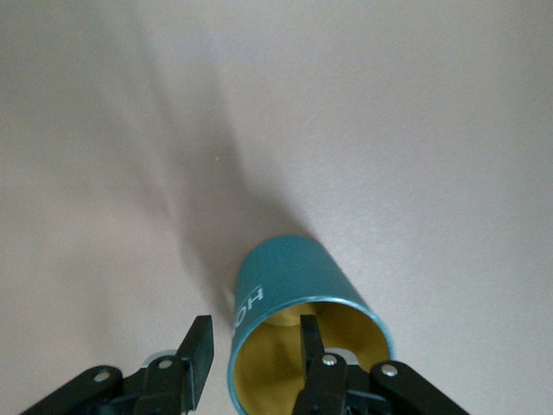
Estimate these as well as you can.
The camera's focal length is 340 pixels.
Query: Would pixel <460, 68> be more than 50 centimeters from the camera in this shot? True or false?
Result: false
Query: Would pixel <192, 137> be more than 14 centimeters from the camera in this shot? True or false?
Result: true
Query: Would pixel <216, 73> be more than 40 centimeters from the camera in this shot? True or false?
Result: false
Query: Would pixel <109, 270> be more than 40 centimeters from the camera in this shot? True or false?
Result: false
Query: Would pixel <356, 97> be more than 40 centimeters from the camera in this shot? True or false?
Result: false
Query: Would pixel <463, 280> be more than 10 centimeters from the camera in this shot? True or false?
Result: true
